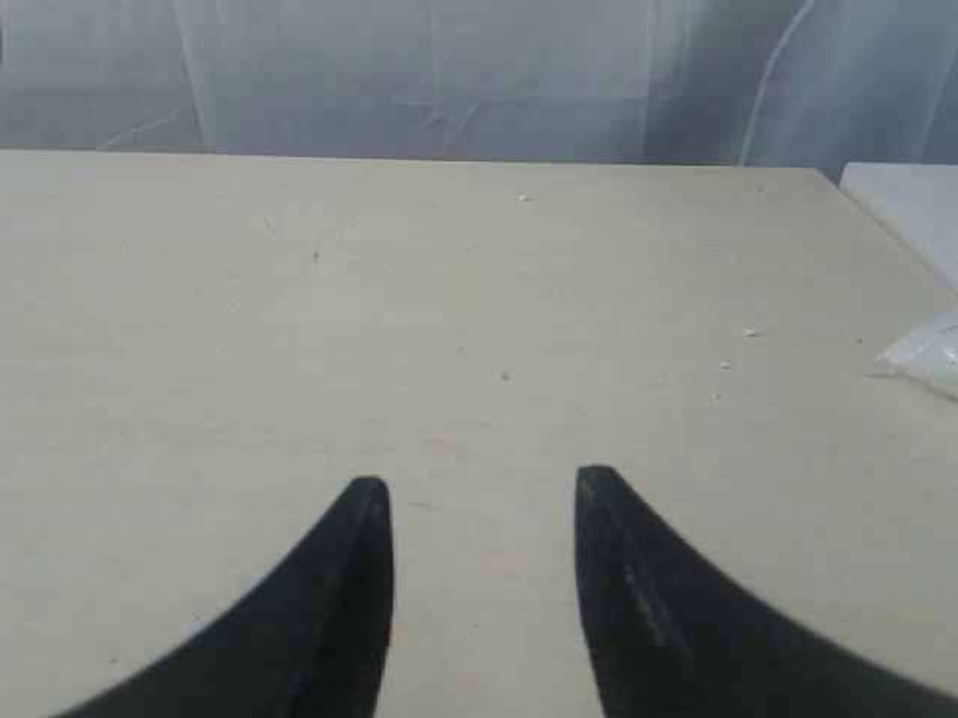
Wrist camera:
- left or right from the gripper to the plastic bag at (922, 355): Right.
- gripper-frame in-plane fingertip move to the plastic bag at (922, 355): Right: 22.4 cm; down: 7.0 cm.
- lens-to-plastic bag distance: 37.1 cm.
